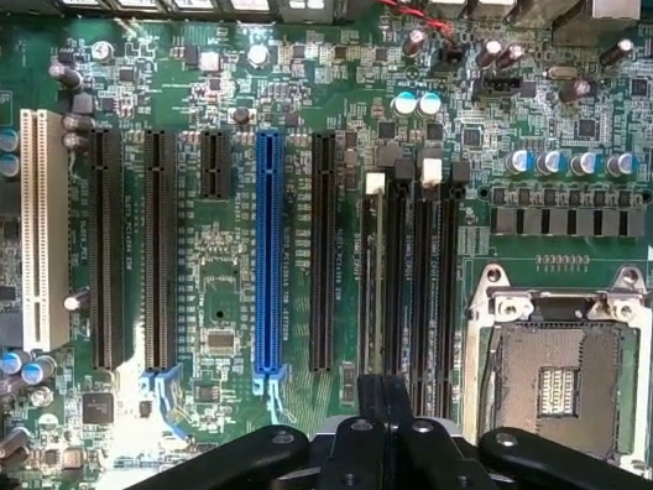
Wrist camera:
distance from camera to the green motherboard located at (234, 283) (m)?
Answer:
0.191 m.
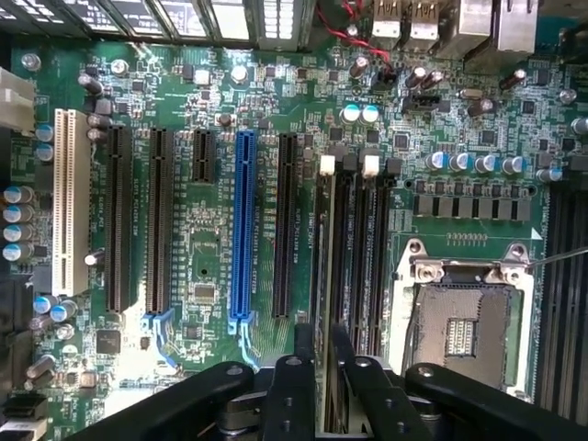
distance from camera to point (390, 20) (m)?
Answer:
0.165 m.
